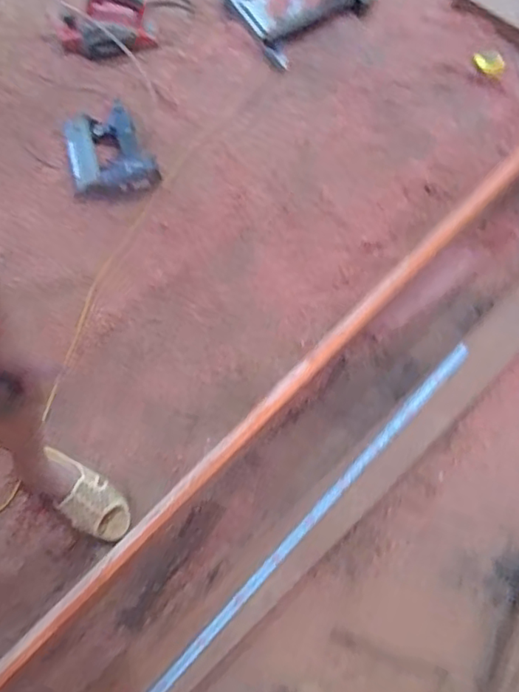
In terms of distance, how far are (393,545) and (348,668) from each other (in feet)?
0.797

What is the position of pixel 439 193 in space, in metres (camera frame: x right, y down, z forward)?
(0.422, -0.354, 1.419)

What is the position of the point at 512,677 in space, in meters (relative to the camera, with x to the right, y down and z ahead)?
(0.442, 0.583, 0.977)

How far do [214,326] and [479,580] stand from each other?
736 millimetres

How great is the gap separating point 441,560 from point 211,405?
1.791 feet

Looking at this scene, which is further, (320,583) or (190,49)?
(190,49)

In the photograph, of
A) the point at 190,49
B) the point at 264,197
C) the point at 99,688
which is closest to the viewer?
the point at 99,688

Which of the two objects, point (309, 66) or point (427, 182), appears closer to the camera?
point (427, 182)

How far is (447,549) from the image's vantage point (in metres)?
1.107

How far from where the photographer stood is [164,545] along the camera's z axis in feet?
3.541

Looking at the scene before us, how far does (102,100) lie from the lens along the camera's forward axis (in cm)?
148.3

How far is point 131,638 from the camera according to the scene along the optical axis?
100.3 cm

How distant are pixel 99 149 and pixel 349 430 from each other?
901 mm

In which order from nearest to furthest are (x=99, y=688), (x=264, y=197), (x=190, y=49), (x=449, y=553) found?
(x=99, y=688) → (x=449, y=553) → (x=264, y=197) → (x=190, y=49)

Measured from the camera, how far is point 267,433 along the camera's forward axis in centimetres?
116.1

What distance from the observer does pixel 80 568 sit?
104.7 cm

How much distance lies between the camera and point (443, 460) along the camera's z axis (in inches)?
46.21

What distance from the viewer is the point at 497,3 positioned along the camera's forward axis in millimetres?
1638

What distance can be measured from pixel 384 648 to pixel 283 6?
162.5cm

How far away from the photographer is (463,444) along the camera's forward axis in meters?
1.202

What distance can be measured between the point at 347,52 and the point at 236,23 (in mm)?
302

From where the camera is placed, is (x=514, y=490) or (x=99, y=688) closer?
(x=99, y=688)

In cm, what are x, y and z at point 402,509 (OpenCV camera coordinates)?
(28.4, 33.0, 113.2)
